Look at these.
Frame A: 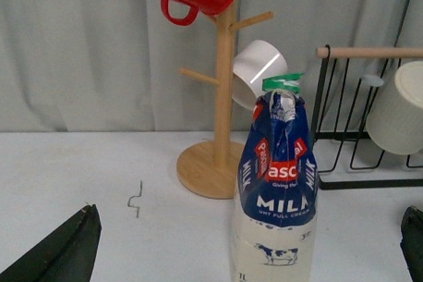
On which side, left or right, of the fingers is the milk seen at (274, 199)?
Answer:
right
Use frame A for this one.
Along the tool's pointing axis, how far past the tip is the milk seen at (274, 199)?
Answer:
approximately 5.5 inches
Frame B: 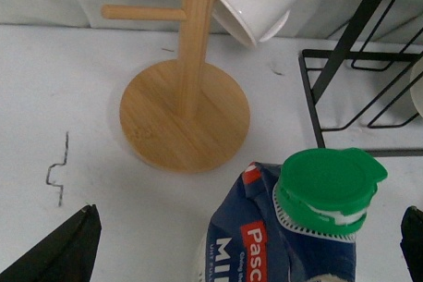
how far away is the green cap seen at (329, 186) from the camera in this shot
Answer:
approximately 4.6 inches
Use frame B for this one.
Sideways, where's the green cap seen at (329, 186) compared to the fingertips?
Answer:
1.1 inches to the right
